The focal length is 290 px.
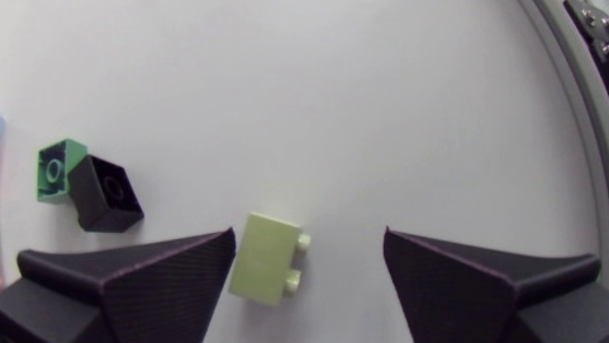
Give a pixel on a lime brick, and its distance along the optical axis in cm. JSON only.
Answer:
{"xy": [267, 257], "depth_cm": 9.7}

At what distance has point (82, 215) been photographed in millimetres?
101

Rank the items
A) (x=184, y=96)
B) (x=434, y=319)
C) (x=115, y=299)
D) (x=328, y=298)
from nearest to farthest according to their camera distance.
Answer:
(x=115, y=299) → (x=434, y=319) → (x=328, y=298) → (x=184, y=96)

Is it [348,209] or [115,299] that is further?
[348,209]

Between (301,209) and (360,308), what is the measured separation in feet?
0.179

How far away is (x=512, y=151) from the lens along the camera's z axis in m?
0.135

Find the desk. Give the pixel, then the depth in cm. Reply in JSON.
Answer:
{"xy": [357, 82], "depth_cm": 14.3}

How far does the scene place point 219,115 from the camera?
0.463 ft

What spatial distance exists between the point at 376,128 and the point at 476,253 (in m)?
0.087

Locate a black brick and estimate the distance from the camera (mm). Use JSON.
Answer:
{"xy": [106, 194], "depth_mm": 107}

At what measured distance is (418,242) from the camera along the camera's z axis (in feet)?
0.286

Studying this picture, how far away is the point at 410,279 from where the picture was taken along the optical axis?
0.090m

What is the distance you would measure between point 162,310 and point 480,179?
0.498 feet

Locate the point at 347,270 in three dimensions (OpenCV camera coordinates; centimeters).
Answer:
(2.0, 4.5, 12.6)

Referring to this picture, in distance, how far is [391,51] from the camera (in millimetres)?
147

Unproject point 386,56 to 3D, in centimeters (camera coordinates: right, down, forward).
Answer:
(4.6, -6.4, 14.7)

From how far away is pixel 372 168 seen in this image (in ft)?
0.441

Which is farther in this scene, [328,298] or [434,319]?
[328,298]

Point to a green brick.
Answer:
[58,167]

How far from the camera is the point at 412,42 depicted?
14.8 centimetres

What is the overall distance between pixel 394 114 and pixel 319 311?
0.340ft
